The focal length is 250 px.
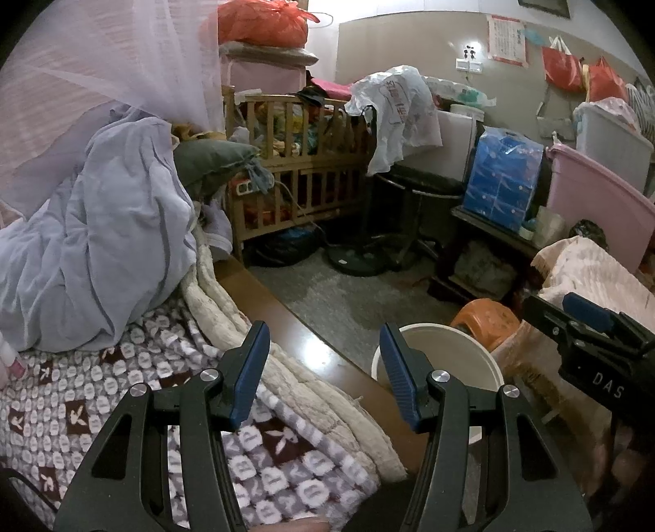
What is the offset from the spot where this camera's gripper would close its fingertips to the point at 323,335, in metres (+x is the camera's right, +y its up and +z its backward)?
(-0.001, -0.219, -0.789)

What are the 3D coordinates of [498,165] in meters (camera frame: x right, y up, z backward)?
(0.664, 0.386, -0.735)

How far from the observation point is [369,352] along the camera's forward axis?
2.825 feet

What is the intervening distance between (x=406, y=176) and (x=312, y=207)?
0.487 metres

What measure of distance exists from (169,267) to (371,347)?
751 millimetres

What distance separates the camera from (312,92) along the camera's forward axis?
0.903m

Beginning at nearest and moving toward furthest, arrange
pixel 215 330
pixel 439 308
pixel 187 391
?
1. pixel 187 391
2. pixel 215 330
3. pixel 439 308

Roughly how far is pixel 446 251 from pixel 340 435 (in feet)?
3.341

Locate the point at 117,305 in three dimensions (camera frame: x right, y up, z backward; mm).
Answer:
(-292, -54, -266)

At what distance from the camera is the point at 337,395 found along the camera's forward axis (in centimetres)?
23.7

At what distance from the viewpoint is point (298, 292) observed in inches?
43.80

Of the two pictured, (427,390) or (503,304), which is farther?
(503,304)

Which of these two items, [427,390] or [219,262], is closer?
[427,390]

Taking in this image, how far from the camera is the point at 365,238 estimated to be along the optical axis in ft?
4.551

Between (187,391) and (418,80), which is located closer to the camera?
(187,391)

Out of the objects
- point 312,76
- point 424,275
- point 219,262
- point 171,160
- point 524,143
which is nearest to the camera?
point 171,160

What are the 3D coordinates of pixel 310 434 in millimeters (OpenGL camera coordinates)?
(-12, -153, -194)

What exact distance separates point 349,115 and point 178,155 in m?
1.008

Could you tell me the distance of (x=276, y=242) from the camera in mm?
1186

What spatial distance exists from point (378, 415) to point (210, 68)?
1.927 feet

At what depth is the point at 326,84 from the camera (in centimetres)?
127.7

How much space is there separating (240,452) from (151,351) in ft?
0.669

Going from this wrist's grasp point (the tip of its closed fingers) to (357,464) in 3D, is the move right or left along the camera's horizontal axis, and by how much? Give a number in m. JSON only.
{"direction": "right", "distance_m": 0.030}

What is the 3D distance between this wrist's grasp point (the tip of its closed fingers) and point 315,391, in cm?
14.5

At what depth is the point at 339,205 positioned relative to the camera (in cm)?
134.8

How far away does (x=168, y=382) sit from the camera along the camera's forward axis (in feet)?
0.845

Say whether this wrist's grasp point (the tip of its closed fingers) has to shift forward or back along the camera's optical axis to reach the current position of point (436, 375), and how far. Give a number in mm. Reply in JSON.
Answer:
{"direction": "back", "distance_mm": 53}
